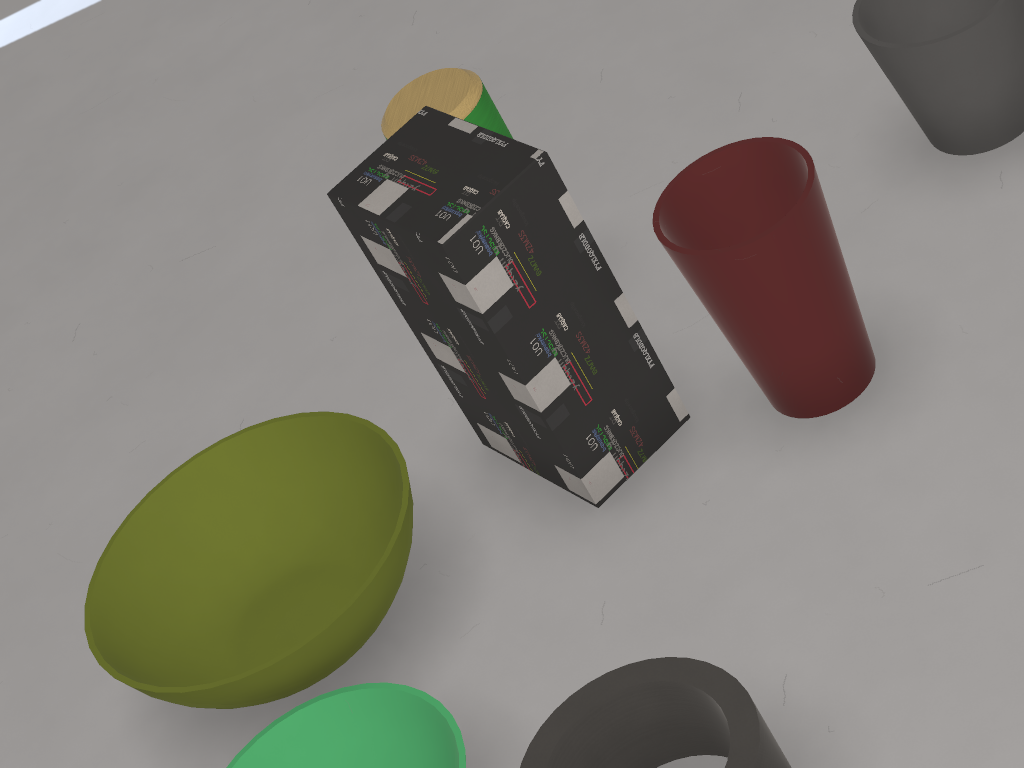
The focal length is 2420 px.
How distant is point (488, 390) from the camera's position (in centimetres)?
109.2

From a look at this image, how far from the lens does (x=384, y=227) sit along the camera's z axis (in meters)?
1.036

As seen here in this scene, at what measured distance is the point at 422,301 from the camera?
107.1 centimetres

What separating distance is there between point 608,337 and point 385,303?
0.798 ft

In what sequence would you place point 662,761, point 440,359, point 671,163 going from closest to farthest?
point 662,761, point 440,359, point 671,163

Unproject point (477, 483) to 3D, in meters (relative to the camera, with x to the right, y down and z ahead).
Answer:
(-0.016, 0.047, 1.144)

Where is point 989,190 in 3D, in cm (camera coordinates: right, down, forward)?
(22.4, -9.1, 113.7)

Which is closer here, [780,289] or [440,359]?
[780,289]

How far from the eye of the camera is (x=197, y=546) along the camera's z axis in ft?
3.797

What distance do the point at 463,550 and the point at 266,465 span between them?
0.367ft

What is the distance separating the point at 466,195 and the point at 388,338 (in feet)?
0.833

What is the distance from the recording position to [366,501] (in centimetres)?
113.6

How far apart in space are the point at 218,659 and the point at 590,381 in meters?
0.222

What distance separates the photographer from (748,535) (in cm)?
104.2

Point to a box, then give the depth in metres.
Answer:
(512, 301), 1.027 metres

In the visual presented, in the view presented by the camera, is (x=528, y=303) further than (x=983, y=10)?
No

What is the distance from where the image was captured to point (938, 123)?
3.772 feet

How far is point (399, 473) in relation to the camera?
3.595ft
